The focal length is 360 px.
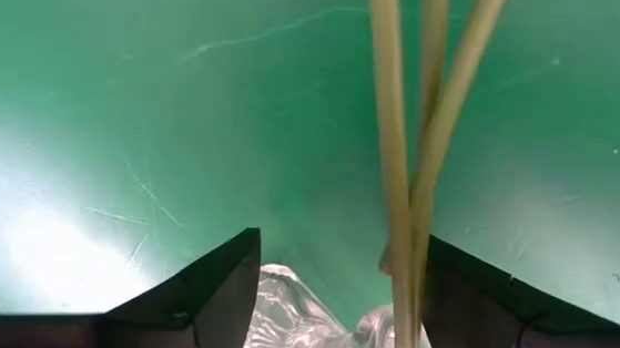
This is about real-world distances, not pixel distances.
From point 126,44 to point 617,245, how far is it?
14.4 centimetres

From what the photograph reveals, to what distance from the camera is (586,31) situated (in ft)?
0.247

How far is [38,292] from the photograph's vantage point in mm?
161

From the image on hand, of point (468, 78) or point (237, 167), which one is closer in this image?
point (468, 78)

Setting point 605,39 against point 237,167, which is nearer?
point 605,39

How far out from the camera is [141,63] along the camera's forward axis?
0.100 metres

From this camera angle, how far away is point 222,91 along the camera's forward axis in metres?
0.099

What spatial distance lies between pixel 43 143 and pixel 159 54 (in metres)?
0.059

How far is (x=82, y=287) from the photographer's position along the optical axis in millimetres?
152

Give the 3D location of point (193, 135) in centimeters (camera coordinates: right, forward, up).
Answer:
(-3.5, 10.7, 1.1)

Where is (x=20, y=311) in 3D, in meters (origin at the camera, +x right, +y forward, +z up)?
(-0.142, 0.171, -0.068)

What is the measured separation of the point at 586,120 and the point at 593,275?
0.049m

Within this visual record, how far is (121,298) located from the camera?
5.94 inches

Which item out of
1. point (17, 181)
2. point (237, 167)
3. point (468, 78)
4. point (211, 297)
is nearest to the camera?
point (211, 297)

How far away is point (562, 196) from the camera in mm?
93

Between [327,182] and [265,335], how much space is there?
6.4 cm

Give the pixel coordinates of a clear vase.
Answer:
(302, 331)

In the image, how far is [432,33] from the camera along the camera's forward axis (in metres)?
0.082
